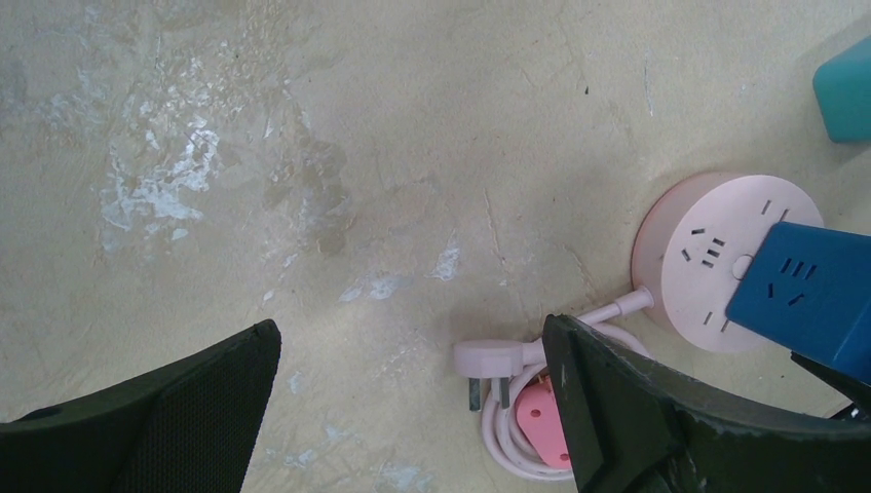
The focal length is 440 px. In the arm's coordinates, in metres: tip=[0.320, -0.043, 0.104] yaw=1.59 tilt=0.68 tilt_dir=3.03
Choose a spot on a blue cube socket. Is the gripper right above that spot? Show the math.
Blue cube socket: at (802, 295)
Where the gripper would land: (407, 266)
Offset right in the picture ~ 0.182 m
Offset up in the picture ~ -0.003 m
Picture right, in the arm's axes = (cos(yaw), sin(yaw)) = (cos(1.59), sin(1.59)) = (-0.019, 1.000)
Picture up, in the arm's axes = (-sin(yaw), cos(yaw)) = (-1.000, -0.019)
Move = offset right * picture right + offset up * picture up = 0.182 * (-0.019, 1.000) + (-0.003) * (-1.000, -0.019) = (0.000, 0.182) m
New position = tip + move = (0.320, -0.043) + (0.000, 0.182) = (0.320, 0.139) m
Length of the move = sqrt(0.000**2 + 0.182**2) = 0.182 m
Lined up (within 0.02 m)? 0.182 >= 0.02, so no
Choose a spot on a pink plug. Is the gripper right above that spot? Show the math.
Pink plug: at (539, 421)
Where the gripper would land: (407, 266)
Offset right in the picture ~ 0.074 m
Offset up in the picture ~ -0.089 m
Picture right, in the arm's axes = (cos(yaw), sin(yaw)) = (cos(1.59), sin(1.59)) = (-0.019, 1.000)
Picture up, in the arm's axes = (-sin(yaw), cos(yaw)) = (-1.000, -0.019)
Move = offset right * picture right + offset up * picture up = 0.074 * (-0.019, 1.000) + (-0.089) * (-1.000, -0.019) = (0.088, 0.076) m
New position = tip + move = (0.320, -0.043) + (0.088, 0.076) = (0.408, 0.033) m
Length of the move = sqrt(0.088**2 + 0.076**2) = 0.116 m
Lined up (within 0.02 m)? 0.116 >= 0.02, so no
